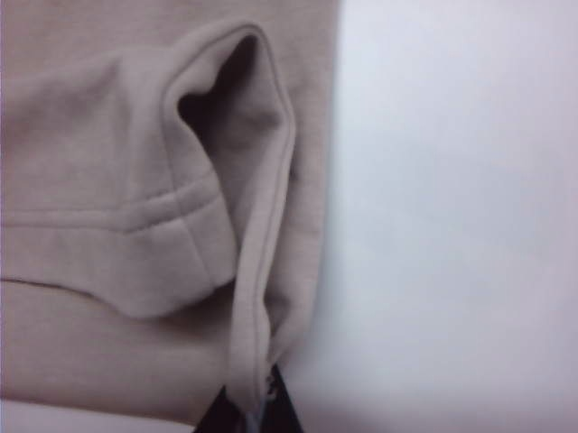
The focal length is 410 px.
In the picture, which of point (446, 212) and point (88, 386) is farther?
point (88, 386)

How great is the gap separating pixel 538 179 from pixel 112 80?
0.470 feet

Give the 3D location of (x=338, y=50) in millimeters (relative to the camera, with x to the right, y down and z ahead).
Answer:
(13, -50, 125)

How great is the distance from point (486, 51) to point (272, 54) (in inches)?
2.49

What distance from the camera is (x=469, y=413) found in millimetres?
115

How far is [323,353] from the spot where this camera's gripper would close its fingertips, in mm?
37

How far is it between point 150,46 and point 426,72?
9.8cm

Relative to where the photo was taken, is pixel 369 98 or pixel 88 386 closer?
pixel 369 98

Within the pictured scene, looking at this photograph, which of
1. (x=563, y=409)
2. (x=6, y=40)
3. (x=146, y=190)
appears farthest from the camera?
(x=6, y=40)

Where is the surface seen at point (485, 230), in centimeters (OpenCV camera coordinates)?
(5.2, 0.4, 11.2)

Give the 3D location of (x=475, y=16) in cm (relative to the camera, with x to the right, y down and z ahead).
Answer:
(4.9, -5.3, 11.1)

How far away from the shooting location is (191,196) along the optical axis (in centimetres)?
13.4

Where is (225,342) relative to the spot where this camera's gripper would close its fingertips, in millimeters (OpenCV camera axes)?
(-14, 5, 41)

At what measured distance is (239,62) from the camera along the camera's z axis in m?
0.13

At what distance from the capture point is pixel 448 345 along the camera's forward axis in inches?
4.58

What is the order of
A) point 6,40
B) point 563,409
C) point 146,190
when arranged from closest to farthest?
point 563,409
point 146,190
point 6,40

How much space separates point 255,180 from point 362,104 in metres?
0.04

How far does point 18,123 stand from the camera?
6.41 inches

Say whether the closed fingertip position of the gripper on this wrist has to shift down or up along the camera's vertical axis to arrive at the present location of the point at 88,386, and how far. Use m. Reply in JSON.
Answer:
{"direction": "down", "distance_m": 0.026}

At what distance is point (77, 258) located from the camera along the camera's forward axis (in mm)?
156

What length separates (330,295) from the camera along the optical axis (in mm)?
127

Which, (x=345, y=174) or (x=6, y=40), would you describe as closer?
(x=345, y=174)

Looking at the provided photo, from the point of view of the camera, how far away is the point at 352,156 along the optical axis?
0.405 feet

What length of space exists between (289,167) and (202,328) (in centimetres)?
6.3

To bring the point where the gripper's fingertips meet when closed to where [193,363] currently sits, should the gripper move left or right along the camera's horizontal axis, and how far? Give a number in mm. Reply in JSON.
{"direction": "left", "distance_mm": 25}

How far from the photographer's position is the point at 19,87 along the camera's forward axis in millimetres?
164

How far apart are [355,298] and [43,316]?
0.12 m
